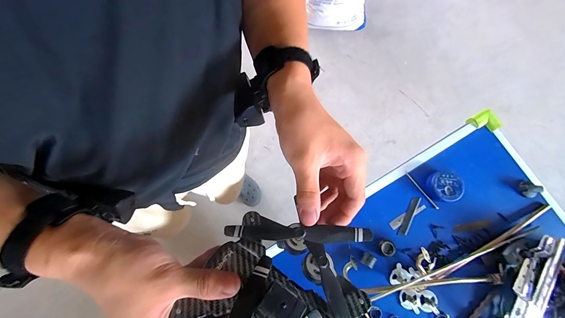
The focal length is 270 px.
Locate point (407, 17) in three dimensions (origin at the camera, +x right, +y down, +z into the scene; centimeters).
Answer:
(79.9, -90.8, 171.4)

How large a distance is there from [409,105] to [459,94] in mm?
388

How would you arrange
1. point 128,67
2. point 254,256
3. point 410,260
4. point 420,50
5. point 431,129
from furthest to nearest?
point 420,50 → point 431,129 → point 410,260 → point 254,256 → point 128,67

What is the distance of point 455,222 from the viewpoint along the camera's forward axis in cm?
63.2

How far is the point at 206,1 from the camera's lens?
23.2cm

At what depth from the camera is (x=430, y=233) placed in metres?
0.63

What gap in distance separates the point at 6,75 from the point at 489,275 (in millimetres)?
824

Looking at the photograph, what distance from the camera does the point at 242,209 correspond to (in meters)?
1.39

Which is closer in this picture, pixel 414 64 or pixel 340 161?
pixel 340 161

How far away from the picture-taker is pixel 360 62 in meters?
1.50

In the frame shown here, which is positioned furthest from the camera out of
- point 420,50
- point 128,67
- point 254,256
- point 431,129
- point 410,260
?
point 420,50

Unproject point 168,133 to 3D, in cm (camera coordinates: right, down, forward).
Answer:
(-12.9, -2.9, 30.4)

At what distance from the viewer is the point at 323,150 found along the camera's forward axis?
24.5cm

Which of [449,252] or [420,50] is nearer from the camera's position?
[449,252]

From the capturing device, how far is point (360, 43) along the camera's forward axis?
1.55 metres

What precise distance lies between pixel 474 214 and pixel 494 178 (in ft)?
0.35

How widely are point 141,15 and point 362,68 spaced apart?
1.47m

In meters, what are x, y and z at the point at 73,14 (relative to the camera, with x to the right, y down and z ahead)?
(-0.133, -0.092, 0.171)

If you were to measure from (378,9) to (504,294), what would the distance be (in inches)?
68.48

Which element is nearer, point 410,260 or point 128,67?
point 128,67

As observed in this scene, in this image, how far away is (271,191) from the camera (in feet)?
4.47

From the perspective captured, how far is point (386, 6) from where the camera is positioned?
1752 millimetres

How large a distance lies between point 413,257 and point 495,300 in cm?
19.7
